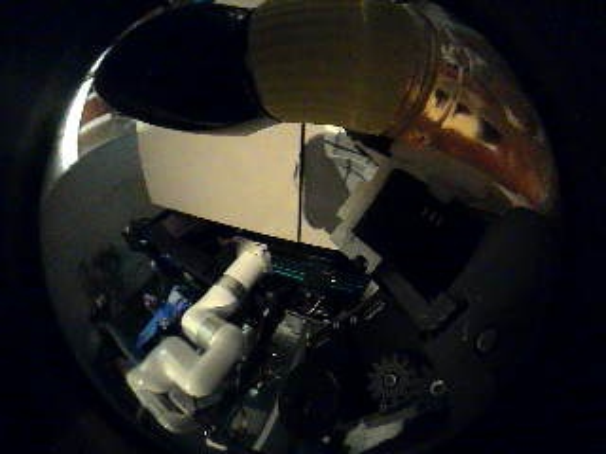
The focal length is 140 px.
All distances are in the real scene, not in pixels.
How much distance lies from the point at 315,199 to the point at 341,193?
5.1cm

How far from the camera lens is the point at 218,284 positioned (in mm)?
343

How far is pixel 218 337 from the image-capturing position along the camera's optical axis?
8.68 inches

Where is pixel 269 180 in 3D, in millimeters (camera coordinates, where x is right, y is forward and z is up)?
(-63, 283, 89)

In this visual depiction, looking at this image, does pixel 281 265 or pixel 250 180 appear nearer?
pixel 250 180

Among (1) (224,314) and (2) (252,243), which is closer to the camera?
(1) (224,314)

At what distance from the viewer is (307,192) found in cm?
26.9

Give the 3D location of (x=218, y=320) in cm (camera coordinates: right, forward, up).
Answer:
(-18.7, 26.0, -22.1)

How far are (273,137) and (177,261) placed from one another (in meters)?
0.590

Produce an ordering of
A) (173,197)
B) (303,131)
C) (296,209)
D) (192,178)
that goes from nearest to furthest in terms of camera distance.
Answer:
1. (303,131)
2. (296,209)
3. (192,178)
4. (173,197)

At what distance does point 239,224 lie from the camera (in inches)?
14.48

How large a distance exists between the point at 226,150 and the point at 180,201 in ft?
1.079

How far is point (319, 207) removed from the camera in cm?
27.7

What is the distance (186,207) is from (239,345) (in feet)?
1.557

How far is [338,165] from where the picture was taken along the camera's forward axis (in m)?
0.221

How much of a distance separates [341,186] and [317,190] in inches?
1.80

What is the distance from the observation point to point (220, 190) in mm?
341

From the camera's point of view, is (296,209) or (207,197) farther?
(207,197)

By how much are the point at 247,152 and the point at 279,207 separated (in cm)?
13.6

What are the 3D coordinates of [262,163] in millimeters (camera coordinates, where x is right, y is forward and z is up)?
(-77, 271, 122)

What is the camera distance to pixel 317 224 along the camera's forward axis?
0.297 meters

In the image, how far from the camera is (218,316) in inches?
11.13

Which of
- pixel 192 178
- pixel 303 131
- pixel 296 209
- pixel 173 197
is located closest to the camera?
pixel 303 131
